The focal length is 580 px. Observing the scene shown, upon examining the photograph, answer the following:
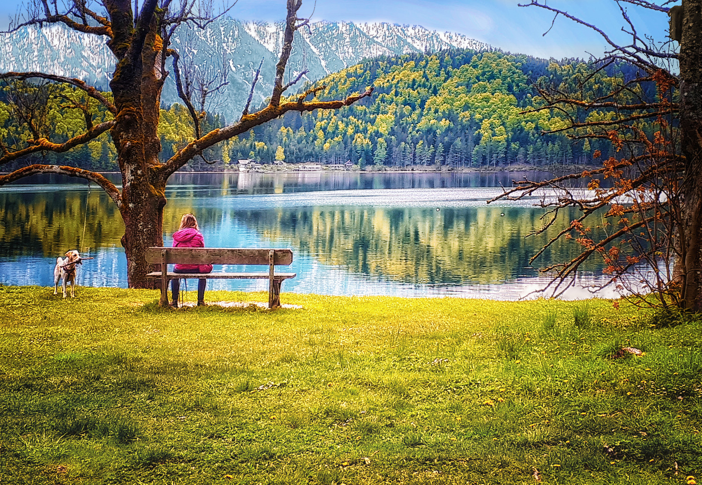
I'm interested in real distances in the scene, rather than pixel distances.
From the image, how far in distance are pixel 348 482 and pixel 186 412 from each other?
2074 millimetres

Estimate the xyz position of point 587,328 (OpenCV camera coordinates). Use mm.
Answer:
(3349, 1214, 8195)

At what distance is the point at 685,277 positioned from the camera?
7773 millimetres

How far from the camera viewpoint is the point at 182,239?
11.8 m

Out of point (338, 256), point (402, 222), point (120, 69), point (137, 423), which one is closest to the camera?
point (137, 423)

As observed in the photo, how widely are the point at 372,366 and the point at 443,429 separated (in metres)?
1.97

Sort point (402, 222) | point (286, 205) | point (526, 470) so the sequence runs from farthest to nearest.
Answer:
point (286, 205), point (402, 222), point (526, 470)

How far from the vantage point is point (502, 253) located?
34438mm

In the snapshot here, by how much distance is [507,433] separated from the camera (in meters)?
5.09

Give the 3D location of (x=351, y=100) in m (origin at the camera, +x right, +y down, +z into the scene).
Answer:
(0.02, -3.73, 15.16)

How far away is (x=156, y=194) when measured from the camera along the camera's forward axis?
556 inches

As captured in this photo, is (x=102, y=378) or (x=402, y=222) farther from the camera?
(x=402, y=222)

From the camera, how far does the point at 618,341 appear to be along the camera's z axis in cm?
711

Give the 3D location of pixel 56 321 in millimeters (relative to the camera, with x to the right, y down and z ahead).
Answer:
(-4978, 1342, 9781)

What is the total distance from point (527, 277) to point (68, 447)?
24987 millimetres

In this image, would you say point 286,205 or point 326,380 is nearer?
point 326,380

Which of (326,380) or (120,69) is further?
(120,69)

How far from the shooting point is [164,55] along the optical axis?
1625 centimetres

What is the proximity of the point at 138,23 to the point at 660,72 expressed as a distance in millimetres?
10074

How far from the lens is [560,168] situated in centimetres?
1252

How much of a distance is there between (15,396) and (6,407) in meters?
0.34

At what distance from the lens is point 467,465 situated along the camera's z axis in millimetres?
4512

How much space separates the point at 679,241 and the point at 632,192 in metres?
1.01
